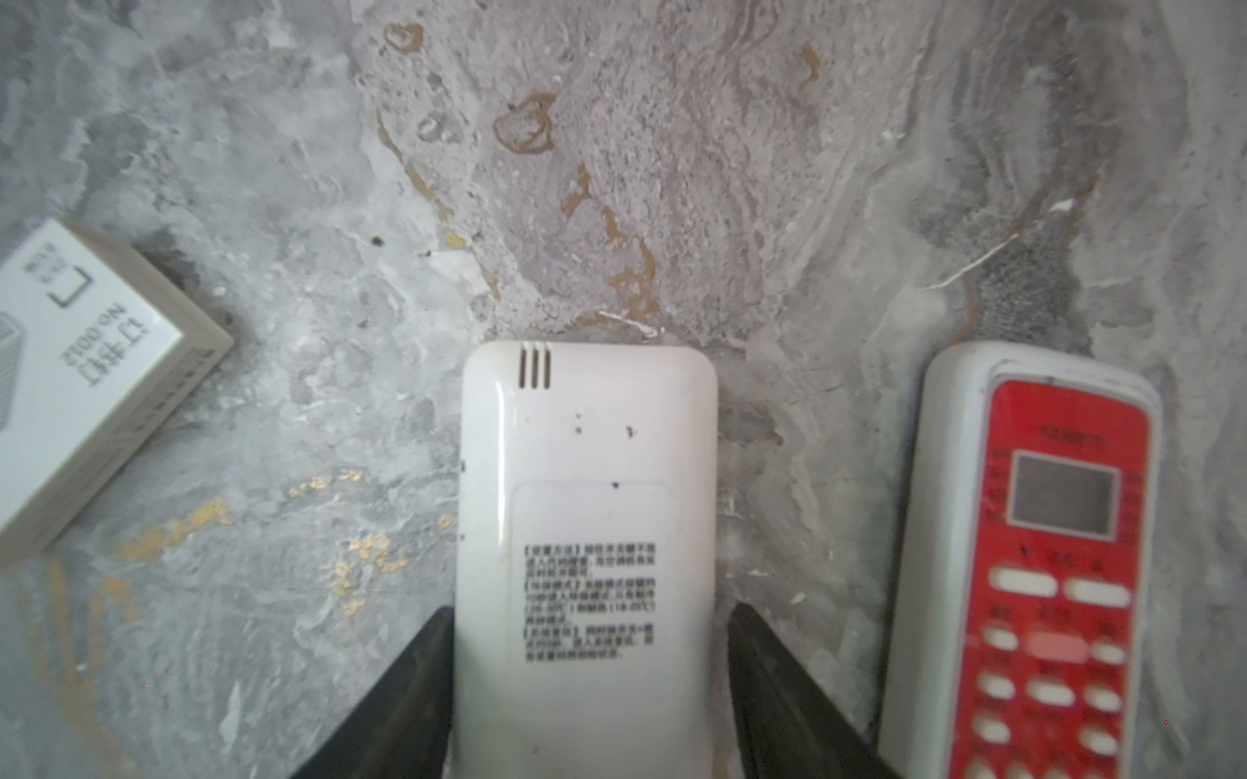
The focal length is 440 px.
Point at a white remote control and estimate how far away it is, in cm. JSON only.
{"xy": [587, 513], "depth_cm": 8.5}
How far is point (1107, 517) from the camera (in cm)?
9.9
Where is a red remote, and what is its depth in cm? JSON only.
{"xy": [1032, 573], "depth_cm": 9.5}
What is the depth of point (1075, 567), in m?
0.097
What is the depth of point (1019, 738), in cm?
9.5
